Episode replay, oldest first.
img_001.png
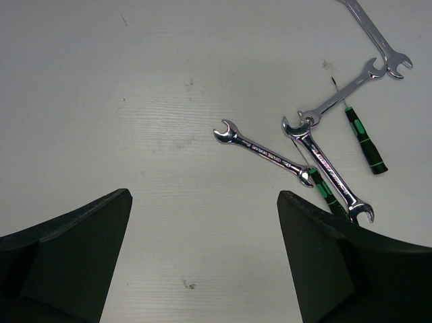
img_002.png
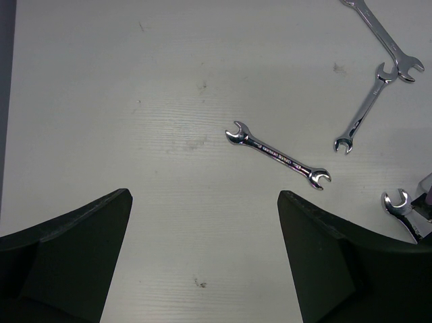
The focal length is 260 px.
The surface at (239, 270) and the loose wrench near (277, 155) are 0.16 meters apart.
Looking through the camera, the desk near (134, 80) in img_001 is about 0.36 meters away.
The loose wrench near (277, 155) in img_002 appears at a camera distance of 0.36 meters.
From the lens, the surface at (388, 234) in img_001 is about 0.35 meters away.
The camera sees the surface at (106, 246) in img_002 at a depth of 0.12 meters.
